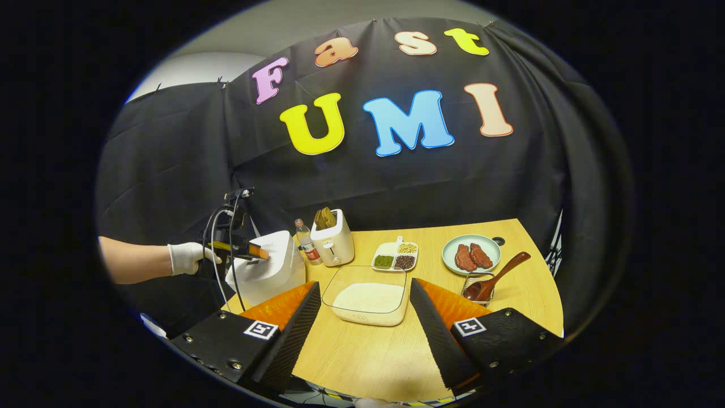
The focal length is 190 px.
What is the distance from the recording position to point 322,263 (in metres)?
0.705

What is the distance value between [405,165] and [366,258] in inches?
18.67

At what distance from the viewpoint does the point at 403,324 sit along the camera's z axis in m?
0.368

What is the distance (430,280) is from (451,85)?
873 millimetres

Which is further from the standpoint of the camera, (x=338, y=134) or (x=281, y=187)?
(x=281, y=187)

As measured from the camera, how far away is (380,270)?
0.529 m

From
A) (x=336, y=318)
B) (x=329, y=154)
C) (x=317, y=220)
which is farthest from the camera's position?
(x=329, y=154)

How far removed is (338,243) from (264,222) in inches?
28.25

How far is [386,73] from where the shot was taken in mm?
590

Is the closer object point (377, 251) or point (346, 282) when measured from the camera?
point (346, 282)

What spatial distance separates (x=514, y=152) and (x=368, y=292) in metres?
0.882

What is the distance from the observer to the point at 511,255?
1.463 ft

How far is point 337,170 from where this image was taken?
2.753 ft

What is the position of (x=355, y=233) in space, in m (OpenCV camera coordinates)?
(-0.043, 0.139, 0.880)

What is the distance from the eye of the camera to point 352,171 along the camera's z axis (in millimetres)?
827

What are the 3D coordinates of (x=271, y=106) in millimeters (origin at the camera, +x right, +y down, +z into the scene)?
(-493, -614, 735)

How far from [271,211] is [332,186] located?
47.3cm

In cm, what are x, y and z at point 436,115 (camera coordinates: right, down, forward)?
(30.5, -44.1, 63.7)

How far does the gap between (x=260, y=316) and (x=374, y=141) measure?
0.787 metres

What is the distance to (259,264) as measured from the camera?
1.584 ft

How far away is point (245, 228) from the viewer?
3.436 feet

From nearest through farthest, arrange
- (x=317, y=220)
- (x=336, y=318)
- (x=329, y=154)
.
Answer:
(x=336, y=318) → (x=317, y=220) → (x=329, y=154)

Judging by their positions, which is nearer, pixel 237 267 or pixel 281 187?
pixel 237 267
